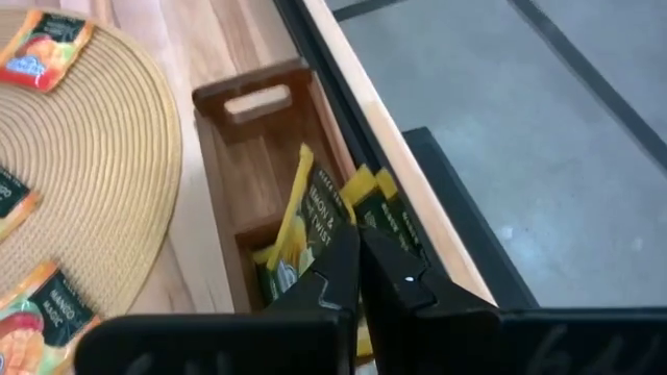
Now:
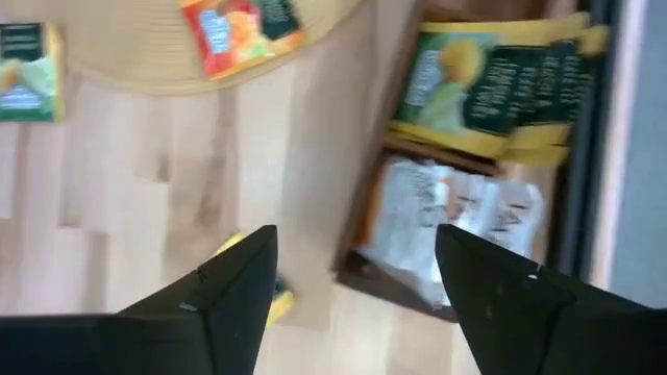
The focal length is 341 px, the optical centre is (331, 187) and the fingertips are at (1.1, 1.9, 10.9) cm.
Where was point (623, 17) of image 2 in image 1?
[386, 152]
